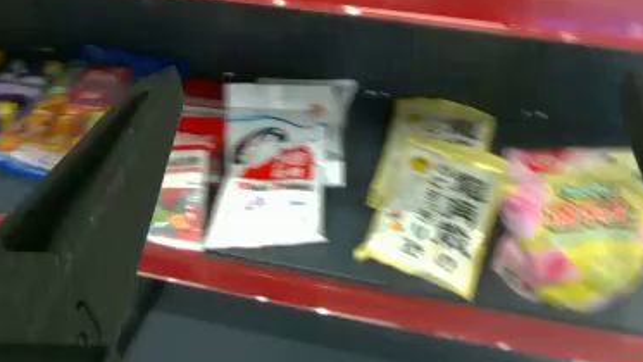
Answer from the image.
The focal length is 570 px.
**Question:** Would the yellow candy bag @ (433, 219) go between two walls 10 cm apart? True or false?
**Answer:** False

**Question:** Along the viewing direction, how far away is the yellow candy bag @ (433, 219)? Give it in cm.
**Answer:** 66.0

